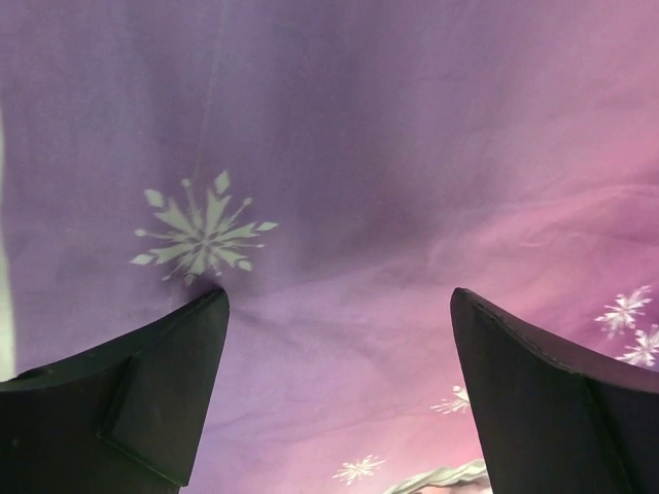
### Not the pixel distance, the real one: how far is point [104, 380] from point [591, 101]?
15.9 cm.

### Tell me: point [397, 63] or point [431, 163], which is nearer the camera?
Point [397, 63].

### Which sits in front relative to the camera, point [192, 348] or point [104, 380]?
Point [104, 380].

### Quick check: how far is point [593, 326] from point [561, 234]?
8.6 cm.

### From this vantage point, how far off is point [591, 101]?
13.2 cm.

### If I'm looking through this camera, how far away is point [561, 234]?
16.8 cm.

